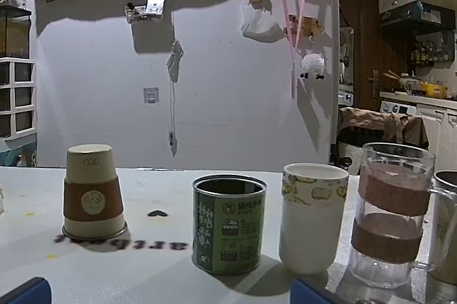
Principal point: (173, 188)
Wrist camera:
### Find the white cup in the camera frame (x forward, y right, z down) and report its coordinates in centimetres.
[31.6, 12.5, 2.6]

